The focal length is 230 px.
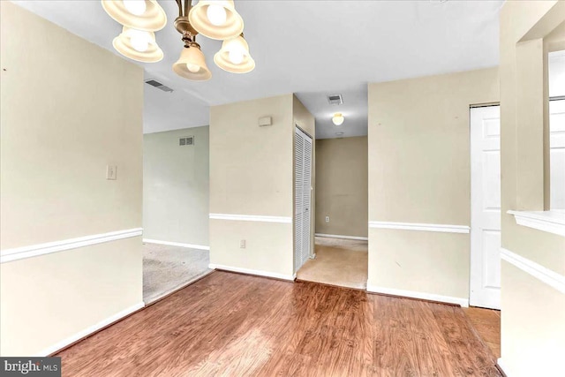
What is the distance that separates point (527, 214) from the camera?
1.30 metres

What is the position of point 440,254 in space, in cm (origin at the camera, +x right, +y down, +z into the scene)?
(170, 71, 246)

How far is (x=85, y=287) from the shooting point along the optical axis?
1856mm

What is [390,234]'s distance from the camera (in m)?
2.62

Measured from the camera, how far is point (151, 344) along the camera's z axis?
69.5 inches

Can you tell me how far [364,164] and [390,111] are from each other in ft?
9.75

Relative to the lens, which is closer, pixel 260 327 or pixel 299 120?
pixel 260 327

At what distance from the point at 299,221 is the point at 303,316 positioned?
1428 mm

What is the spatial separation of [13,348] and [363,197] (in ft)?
18.2

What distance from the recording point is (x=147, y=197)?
5074mm

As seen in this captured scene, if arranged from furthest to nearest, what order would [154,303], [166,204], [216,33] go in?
1. [166,204]
2. [154,303]
3. [216,33]

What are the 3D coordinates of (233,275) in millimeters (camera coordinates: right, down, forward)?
(-678, 1209, 3170)

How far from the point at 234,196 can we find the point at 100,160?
1.64 meters

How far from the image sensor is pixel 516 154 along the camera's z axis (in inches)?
56.1

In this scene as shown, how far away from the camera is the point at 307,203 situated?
380 cm

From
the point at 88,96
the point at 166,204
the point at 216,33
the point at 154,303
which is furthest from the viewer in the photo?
the point at 166,204

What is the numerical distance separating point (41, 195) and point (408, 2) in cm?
284

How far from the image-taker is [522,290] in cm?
137

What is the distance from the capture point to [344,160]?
5.71m

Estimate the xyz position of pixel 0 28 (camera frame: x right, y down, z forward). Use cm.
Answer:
(-176, -100, 143)

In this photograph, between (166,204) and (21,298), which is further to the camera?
(166,204)

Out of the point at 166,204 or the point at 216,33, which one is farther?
the point at 166,204

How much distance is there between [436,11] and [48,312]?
11.4 feet
